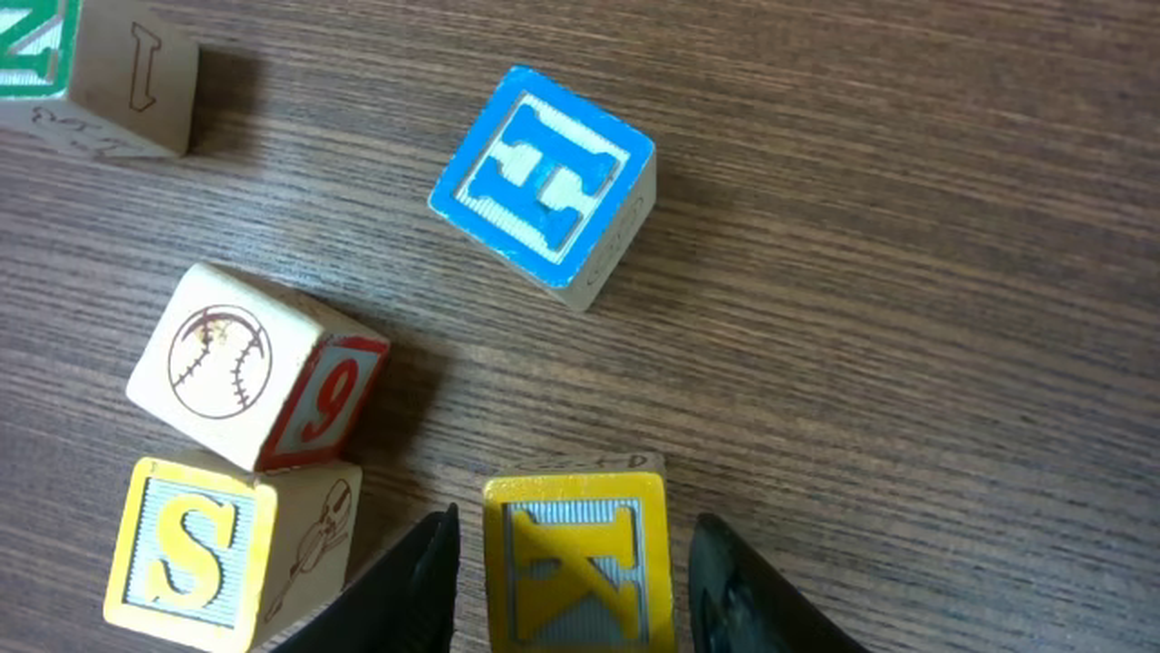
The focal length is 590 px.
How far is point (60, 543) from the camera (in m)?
0.143
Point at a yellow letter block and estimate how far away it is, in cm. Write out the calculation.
Pixel: (573, 508)
Edges: (487, 562), (668, 551)
Span in the image = √((668 - 487)² + (562 - 551)²) = 181 px
Actual span ≈ 2.6 cm
Depth = focal length × actual span / span in the image = 590 × 2.6 / 181 = 8.5 cm
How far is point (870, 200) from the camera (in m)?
0.127
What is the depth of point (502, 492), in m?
0.084
